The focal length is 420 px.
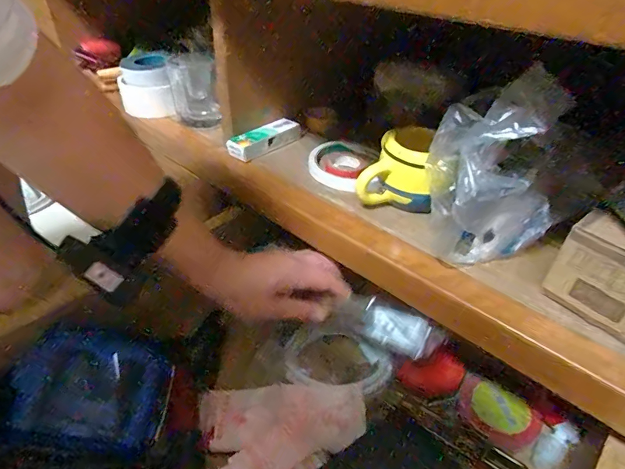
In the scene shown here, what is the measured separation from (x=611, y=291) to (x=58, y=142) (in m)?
0.398

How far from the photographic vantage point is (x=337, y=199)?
419 mm

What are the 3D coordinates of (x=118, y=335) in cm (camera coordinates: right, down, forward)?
(-19.5, 10.1, 41.8)

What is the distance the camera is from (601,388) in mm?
263

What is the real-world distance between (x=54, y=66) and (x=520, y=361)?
39.0cm

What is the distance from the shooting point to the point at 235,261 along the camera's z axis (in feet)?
1.353

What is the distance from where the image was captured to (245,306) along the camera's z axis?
420 millimetres

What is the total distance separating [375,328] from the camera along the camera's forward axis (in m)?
0.384

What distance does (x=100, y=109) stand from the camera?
0.320 meters

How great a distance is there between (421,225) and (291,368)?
0.190m

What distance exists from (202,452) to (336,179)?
28.8cm

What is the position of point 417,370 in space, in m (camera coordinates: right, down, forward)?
(0.107, 0.139, 0.424)

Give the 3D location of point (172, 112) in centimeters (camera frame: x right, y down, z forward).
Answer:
(-19.0, -16.5, 56.7)

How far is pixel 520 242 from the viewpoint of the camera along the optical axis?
33.7 cm

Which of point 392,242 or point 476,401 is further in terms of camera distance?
point 476,401

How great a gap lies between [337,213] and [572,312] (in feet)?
0.669

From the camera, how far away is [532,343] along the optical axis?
0.285 meters

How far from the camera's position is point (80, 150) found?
312 mm

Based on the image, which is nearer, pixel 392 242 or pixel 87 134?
pixel 87 134

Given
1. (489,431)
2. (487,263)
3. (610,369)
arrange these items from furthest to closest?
(489,431), (487,263), (610,369)

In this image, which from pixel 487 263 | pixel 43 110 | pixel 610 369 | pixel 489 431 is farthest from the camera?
pixel 489 431

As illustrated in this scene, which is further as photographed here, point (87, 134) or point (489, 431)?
point (489, 431)

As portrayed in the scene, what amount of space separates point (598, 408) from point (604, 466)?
0.043 metres
